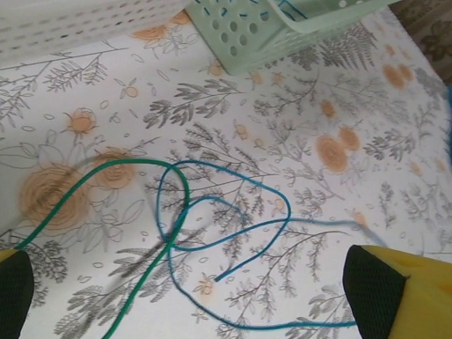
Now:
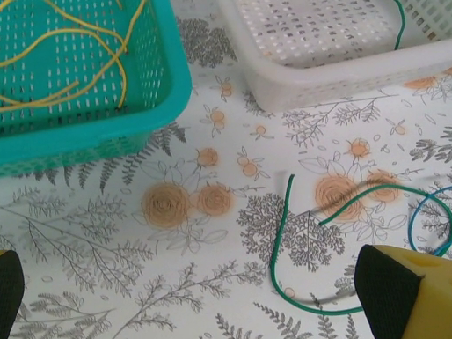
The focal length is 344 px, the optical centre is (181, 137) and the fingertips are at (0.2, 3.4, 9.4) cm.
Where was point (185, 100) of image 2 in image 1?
out of view
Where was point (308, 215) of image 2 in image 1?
[8, 237]
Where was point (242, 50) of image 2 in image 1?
out of view
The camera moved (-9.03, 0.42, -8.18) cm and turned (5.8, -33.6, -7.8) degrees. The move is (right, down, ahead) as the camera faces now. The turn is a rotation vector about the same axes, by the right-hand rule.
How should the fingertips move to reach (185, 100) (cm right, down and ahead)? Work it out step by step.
Same point in image 1: out of view, so can't triangulate
Depth ≈ 21.2 cm
Right of the camera = (x - centre x) · depth / focal length = (185 - 181) · 21.2 / 344 = 0.2 cm
Down from the camera = (y - centre y) · depth / focal length = (100 - 137) · 21.2 / 344 = -2.3 cm
Offset = (right, down, depth) - fingertips = (0.2, -2.3, 21.2) - (0.2, 3.4, 9.4) = (0.0, -5.7, 11.8) cm
Between the fingers? no
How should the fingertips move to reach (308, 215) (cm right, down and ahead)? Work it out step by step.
Same point in image 1: (8, 237)
Lens distortion: small
Corrected for the turn = (8, 237) rotated by (-5.8, 33.6, 7.8) degrees = (207, 254)
Parallax in x = 207 - 308 = -101 px
Pixels from centre = 207 - 181 = 26 px
Depth = (focal length · move right - pixels from centre · move ahead) / parallax = (344 · (-9.03) - 26 · (-8.18)) / (-101) = (-3106.32 - (-212.68)) / (-101) = -2893.64 / (-101) = 28.6 cm
Right of the camera = (x - centre x) · depth / focal length = (308 - 181) · 28.6 / 344 = 10.6 cm
Down from the camera = (y - centre y) · depth / focal length = (215 - 137) · 28.6 / 344 = 6.5 cm
Offset = (right, down, depth) - fingertips = (10.6, 6.5, 28.6) - (0.2, 3.4, 9.4) = (10.4, 3.1, 19.2) cm
Between the fingers? no
